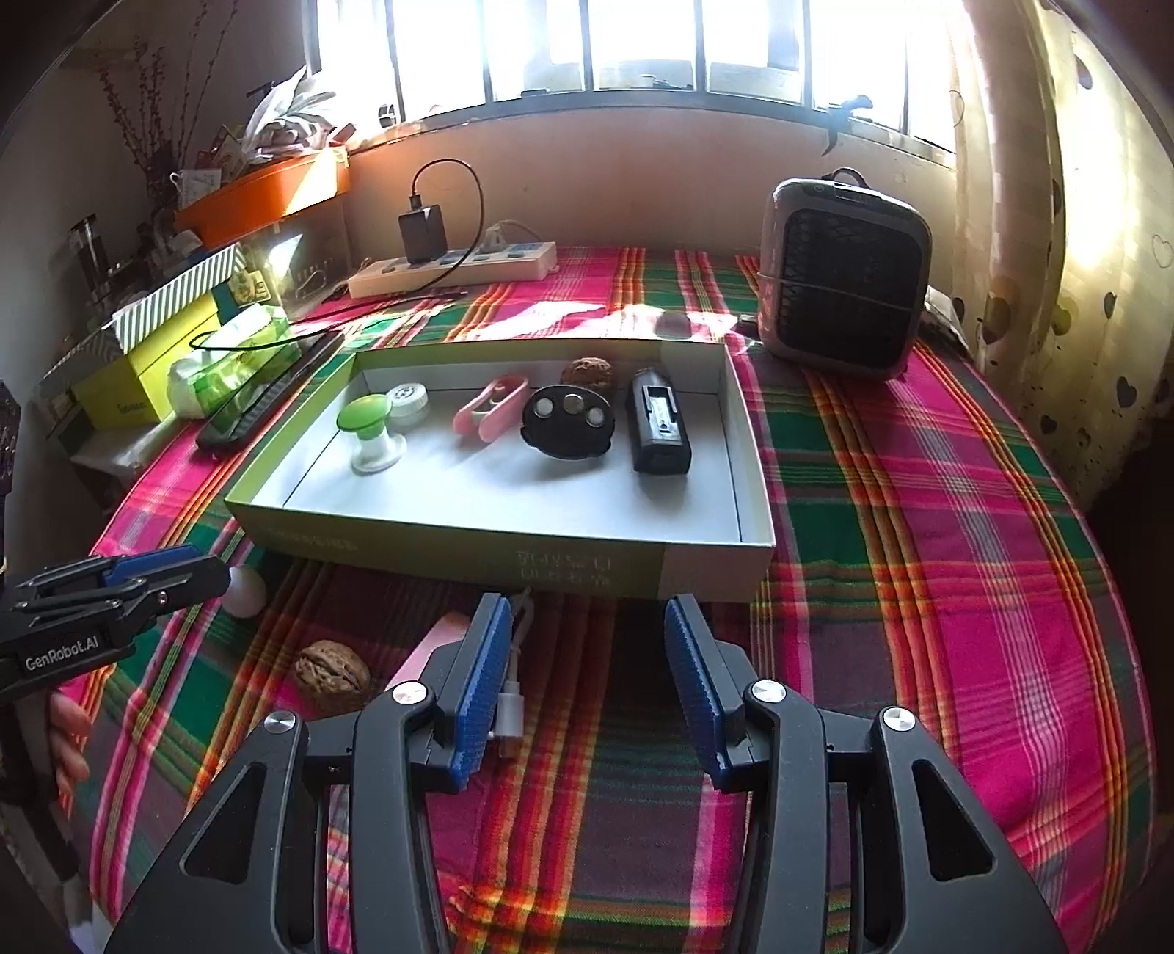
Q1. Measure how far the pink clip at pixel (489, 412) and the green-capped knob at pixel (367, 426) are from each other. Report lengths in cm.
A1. Straight line: 6.5 centimetres.

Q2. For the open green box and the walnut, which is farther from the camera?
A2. I'd go with the walnut.

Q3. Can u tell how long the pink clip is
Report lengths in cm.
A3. It's 4.8 centimetres long.

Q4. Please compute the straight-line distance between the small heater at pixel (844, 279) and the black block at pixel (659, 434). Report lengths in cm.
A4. That's roughly 17.0 centimetres.

